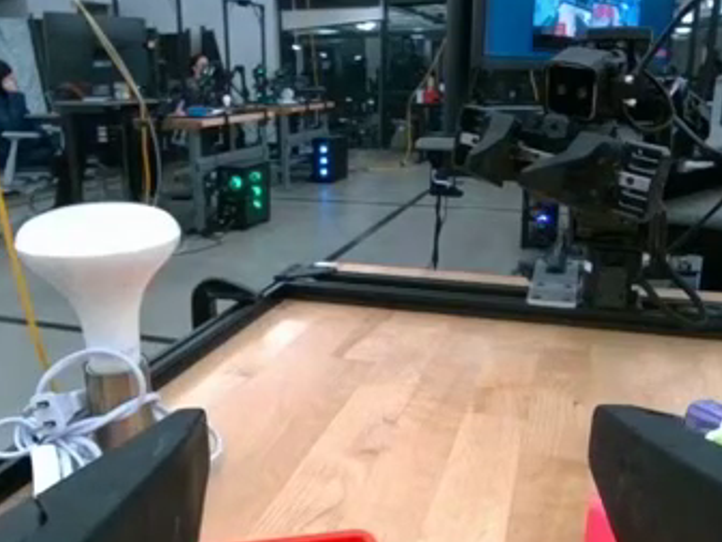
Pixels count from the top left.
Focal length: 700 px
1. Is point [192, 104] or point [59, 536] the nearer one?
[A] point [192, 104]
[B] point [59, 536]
B
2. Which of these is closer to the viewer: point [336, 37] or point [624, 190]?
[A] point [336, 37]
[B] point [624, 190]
B
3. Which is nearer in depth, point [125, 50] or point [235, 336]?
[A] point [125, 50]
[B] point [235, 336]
B
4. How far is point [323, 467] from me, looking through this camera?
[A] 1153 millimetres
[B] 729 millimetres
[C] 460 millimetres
C
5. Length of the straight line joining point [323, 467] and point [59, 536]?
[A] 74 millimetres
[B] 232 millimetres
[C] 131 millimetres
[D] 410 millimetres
D
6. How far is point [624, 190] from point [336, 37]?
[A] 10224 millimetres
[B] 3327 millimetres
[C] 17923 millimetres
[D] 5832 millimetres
D
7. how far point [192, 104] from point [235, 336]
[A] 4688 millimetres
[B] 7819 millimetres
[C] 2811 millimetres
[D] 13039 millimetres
A
